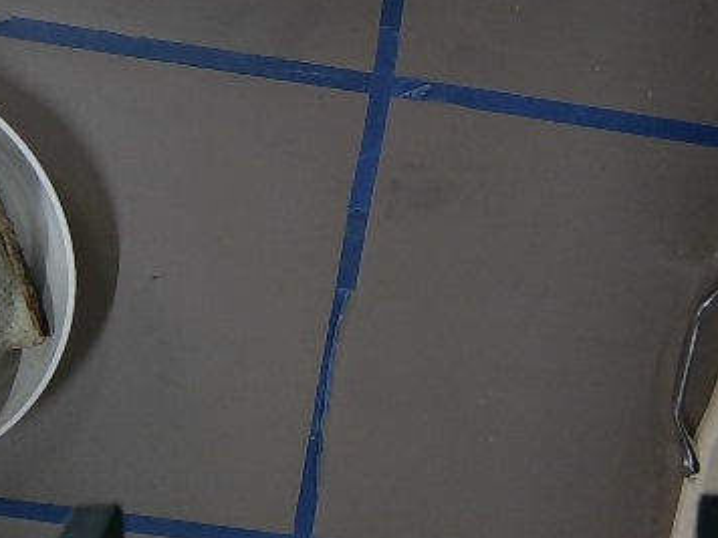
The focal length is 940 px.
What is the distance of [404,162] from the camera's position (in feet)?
1.471

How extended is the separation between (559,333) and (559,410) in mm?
40

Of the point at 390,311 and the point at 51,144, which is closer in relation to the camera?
the point at 51,144

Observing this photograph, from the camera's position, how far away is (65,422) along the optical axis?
472 mm

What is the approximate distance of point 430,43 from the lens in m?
0.435

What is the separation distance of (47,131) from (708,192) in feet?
1.050

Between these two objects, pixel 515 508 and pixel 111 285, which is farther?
pixel 515 508

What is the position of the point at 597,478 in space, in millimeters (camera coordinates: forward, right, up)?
(495, 122, -107)

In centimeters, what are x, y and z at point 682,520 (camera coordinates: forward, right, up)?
(49.3, 16.4, -12.7)

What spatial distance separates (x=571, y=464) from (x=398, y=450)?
8.9cm

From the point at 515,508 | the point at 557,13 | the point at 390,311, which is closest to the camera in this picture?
the point at 557,13

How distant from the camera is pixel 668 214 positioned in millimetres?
463

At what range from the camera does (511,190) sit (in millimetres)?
455

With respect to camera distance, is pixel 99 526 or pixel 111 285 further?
pixel 111 285

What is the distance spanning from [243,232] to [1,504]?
0.186 metres

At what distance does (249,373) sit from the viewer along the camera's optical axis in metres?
0.470

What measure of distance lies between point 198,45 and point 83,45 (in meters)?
0.053

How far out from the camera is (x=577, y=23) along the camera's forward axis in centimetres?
43.7

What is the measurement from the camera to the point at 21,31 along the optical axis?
42.3 centimetres

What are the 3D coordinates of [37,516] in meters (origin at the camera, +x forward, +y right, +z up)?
(0.483, -0.162, -0.125)

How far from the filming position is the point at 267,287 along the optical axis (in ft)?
1.508

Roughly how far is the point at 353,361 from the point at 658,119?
0.189 meters

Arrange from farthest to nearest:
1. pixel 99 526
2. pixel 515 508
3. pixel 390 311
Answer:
pixel 515 508 > pixel 390 311 > pixel 99 526
